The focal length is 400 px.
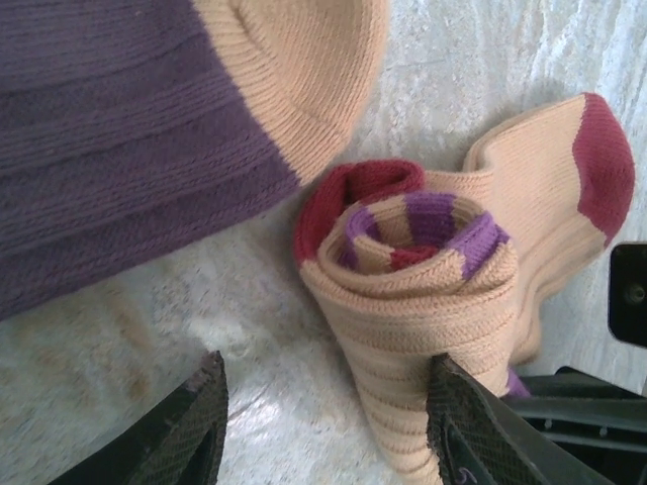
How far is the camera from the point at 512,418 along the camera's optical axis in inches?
2.54

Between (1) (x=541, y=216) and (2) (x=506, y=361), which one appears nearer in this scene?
(2) (x=506, y=361)

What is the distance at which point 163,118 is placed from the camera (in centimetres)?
7.5

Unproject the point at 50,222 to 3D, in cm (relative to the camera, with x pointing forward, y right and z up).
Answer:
(6.6, -4.6, 0.4)

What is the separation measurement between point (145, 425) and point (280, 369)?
1.89 inches

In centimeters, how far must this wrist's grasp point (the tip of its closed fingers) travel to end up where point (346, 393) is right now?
3.0

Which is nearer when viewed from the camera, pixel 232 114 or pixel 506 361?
pixel 232 114

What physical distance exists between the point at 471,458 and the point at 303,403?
2.15 inches

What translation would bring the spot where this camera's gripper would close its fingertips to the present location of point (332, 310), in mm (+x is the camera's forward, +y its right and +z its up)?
(3, 1, 16)

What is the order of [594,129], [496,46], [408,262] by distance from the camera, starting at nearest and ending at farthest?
[408,262]
[496,46]
[594,129]

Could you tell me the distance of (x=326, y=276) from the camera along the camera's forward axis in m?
0.099

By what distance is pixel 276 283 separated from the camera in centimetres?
10.6

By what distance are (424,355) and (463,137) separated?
0.091 m

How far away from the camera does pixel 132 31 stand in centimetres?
7.2

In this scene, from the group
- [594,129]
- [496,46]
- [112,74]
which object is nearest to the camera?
[112,74]

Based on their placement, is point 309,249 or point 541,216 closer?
point 309,249

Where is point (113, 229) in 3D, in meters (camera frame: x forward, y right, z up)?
(0.072, -0.038, 0.003)

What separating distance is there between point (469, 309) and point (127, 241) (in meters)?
0.074

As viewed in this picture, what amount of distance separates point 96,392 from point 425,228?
3.39 inches

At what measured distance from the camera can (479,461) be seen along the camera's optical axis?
6.5cm

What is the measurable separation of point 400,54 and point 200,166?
0.281ft

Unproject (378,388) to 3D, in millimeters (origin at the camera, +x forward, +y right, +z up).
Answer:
(107, 15, -39)

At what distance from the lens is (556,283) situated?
188mm

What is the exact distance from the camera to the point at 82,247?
0.228 feet

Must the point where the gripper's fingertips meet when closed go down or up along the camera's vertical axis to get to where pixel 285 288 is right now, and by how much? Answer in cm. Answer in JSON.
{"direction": "up", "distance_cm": 2.1}

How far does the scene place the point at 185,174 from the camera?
76mm

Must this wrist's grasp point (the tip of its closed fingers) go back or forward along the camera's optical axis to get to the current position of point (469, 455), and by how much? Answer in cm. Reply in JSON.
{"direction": "back", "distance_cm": 2.5}
